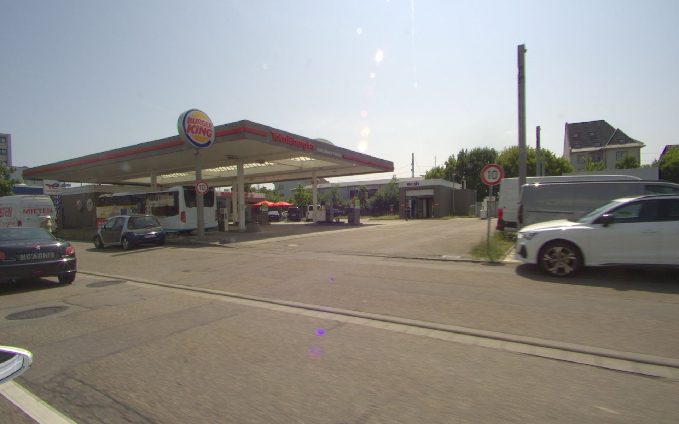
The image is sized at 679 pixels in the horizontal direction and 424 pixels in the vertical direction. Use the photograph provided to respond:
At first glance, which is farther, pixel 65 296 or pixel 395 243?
pixel 395 243

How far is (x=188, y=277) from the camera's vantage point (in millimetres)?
8536

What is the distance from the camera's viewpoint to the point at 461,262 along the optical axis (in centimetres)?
938

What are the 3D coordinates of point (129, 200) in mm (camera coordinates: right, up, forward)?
(-15088, 1236, 24908)

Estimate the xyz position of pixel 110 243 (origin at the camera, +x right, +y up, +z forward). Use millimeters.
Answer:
(-11311, -1217, 17152)

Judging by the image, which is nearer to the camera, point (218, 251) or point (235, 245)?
point (218, 251)

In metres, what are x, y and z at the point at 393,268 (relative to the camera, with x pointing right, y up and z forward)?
(1.33, -1.20, 8.70)

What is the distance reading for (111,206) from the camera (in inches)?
897

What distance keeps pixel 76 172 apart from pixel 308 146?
23.3 meters

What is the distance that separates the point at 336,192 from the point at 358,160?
166 ft

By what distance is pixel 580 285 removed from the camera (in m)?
6.51

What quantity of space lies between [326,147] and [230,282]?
1696 centimetres

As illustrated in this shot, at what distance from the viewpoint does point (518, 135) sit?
13.6 metres

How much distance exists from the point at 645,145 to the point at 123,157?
336 feet

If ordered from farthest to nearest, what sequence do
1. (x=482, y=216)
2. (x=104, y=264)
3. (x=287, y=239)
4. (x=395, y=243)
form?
(x=482, y=216)
(x=287, y=239)
(x=395, y=243)
(x=104, y=264)

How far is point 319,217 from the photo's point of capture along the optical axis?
31964mm

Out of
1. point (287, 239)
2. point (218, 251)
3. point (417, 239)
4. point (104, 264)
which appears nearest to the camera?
point (104, 264)

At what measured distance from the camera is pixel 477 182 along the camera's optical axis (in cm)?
6039

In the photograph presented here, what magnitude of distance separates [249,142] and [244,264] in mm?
11022

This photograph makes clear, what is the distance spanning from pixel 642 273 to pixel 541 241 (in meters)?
2.23

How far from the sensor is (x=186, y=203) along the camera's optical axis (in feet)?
69.8

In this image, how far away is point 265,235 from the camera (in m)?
19.9

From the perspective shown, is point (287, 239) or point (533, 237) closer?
point (533, 237)
